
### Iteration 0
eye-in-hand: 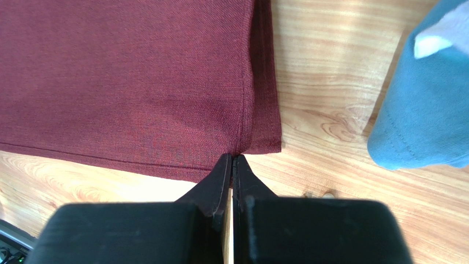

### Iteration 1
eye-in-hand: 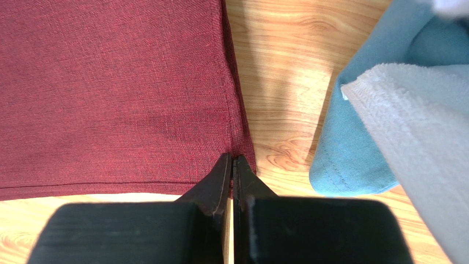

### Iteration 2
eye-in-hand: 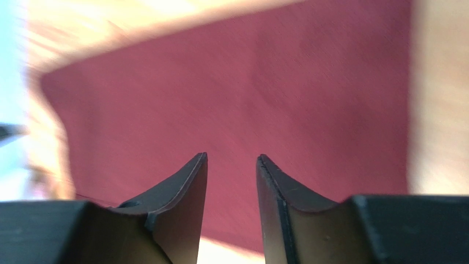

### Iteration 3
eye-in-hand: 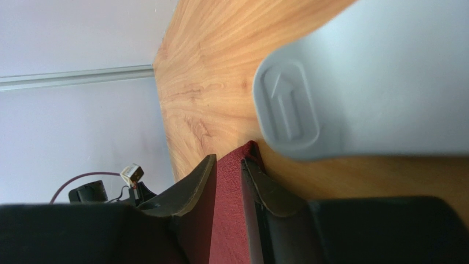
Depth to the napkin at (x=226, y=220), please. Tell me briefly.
Roughly 7.1 inches from the viewpoint.
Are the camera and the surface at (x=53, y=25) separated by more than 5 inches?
Yes.
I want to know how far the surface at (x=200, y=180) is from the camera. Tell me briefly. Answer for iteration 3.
It's 3.9 inches away.
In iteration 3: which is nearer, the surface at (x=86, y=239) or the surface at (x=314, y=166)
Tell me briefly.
The surface at (x=86, y=239) is closest.
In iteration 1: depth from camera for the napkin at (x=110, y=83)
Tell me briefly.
Approximately 6.7 inches.
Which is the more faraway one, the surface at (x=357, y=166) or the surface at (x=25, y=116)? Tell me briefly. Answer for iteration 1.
The surface at (x=25, y=116) sits farther back.
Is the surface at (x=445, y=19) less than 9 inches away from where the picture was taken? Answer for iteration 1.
Yes.
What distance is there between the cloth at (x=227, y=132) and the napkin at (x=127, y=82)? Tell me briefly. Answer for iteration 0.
About 4.3 inches.
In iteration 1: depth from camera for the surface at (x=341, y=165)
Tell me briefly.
About 5.8 inches.
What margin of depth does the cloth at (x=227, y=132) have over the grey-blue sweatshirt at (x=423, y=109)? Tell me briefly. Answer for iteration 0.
Just about 2.6 inches.
